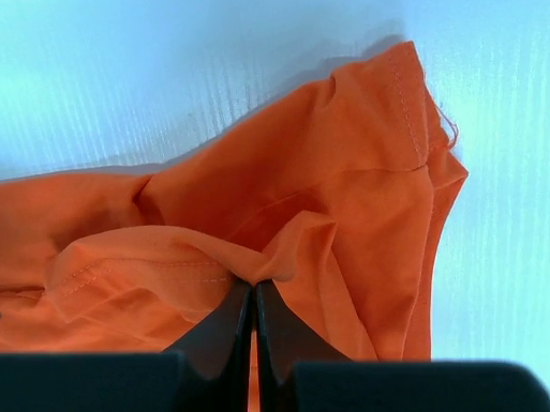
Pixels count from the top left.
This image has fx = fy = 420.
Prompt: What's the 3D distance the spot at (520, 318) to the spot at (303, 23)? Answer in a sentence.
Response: The distance separating the spot at (520, 318) and the spot at (303, 23) is roughly 7.6 inches.

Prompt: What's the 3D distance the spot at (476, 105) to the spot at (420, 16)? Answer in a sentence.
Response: The distance separating the spot at (476, 105) and the spot at (420, 16) is roughly 1.9 inches.

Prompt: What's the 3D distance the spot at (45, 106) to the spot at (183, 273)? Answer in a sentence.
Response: The distance separating the spot at (45, 106) and the spot at (183, 273) is roughly 4.8 inches.

